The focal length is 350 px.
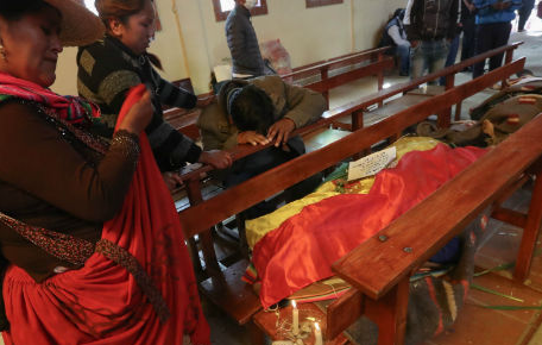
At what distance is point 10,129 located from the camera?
649 mm

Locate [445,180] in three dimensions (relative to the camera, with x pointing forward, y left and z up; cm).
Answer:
(172, -81, -4)

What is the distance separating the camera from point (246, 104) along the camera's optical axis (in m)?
2.00

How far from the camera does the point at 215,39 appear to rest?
5.89 meters

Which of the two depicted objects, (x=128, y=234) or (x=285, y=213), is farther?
(x=285, y=213)

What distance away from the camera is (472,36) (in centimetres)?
666

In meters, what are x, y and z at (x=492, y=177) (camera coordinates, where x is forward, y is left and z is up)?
(1.25, -0.74, -0.02)

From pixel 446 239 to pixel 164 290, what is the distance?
31.7 inches

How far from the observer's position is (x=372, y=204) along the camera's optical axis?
155 centimetres

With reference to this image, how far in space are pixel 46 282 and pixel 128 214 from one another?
0.88 feet

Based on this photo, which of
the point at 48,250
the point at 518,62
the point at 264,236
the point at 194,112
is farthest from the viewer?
the point at 518,62

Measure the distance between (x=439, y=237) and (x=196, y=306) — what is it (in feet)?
2.55

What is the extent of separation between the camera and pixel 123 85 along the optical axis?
1.36 m

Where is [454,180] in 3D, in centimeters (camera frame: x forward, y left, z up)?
(123, -61, -3)

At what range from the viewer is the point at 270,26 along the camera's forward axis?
22.0ft

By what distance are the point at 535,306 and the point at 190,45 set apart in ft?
17.5

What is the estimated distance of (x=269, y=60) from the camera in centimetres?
664

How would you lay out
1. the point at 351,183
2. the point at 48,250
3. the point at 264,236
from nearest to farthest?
the point at 48,250 < the point at 264,236 < the point at 351,183

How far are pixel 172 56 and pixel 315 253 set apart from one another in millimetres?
4937

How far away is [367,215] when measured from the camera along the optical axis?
1503 mm

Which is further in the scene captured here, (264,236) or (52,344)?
(264,236)

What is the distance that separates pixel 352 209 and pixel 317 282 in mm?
348

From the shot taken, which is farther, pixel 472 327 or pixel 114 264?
pixel 472 327
